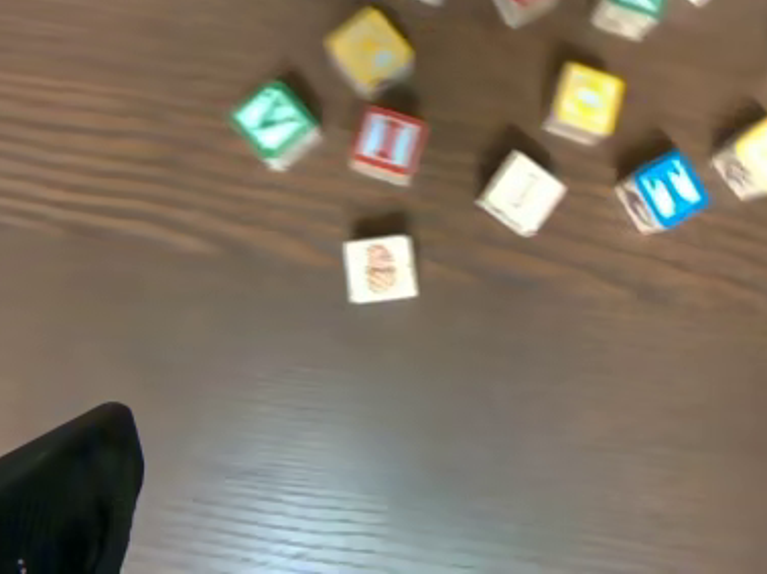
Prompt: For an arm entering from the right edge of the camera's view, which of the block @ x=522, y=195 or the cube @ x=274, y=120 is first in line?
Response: the block

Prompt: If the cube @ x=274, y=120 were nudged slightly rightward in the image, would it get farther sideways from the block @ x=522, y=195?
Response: no

